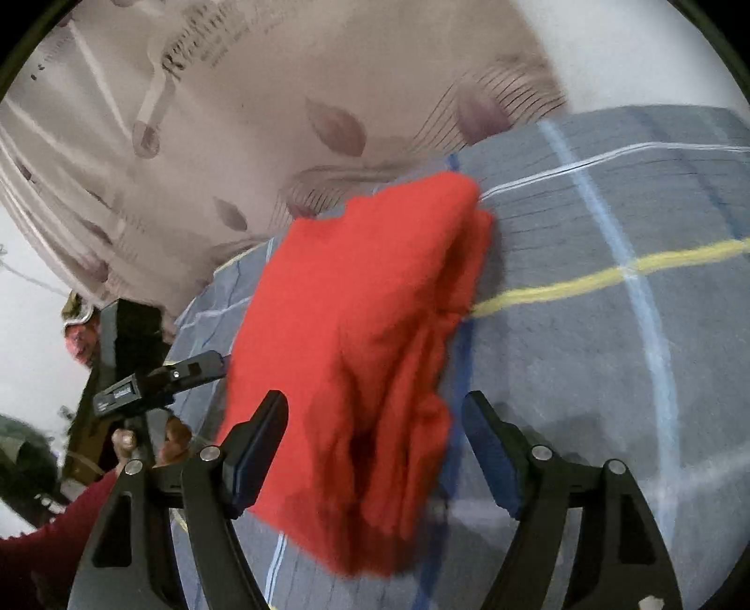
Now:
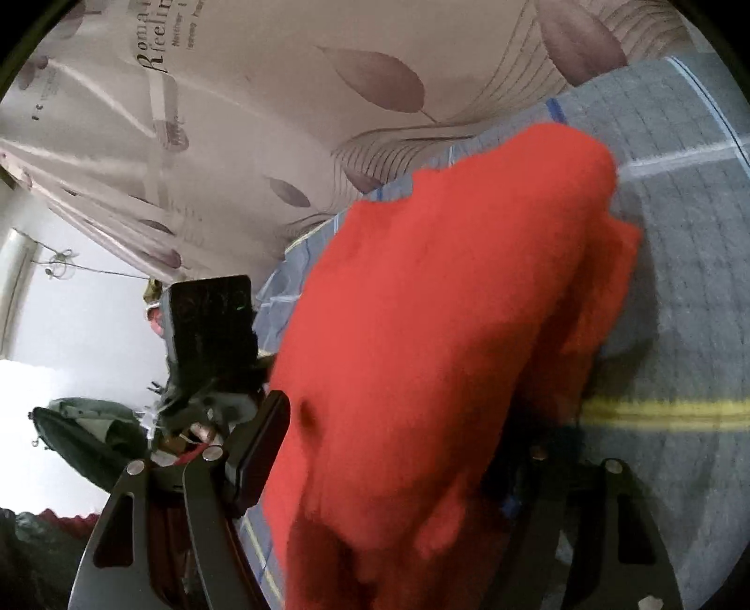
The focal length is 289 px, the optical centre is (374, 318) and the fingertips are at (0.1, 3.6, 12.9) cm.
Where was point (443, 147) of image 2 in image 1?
[369, 186]
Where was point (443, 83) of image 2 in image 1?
[381, 138]
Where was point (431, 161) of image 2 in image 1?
[360, 195]
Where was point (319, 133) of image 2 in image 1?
[275, 165]
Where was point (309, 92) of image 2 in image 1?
[281, 130]
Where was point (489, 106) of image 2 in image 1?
[408, 158]
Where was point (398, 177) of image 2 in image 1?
[330, 207]
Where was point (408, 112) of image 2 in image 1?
[350, 156]
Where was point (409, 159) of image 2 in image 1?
[341, 194]
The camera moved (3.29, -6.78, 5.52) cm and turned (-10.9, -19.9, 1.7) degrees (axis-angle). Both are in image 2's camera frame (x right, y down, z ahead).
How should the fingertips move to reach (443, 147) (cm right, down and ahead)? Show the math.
Same point in image 1: (369, 186)
Lens distortion: too large to triangulate
Depth by eye ≈ 22.4 cm
Right of the camera ≈ 6.3 cm
Down from the camera ≈ -15.5 cm
Offset = (right, down, depth) − fingertips = (6.3, -15.5, 22.4) − (0.1, 3.6, 12.9) = (6.2, -19.1, 9.5) cm
Between the fingers? no
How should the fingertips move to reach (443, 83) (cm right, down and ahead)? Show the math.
Same point in image 1: (381, 138)
Lens distortion: too large to triangulate
Depth by eye ≈ 15.5 cm
Right of the camera ≈ 5.0 cm
Down from the camera ≈ -17.1 cm
Offset = (right, down, depth) − fingertips = (5.0, -17.1, 15.5) − (0.1, 3.6, 12.9) = (4.9, -20.7, 2.6) cm
Between the fingers? no
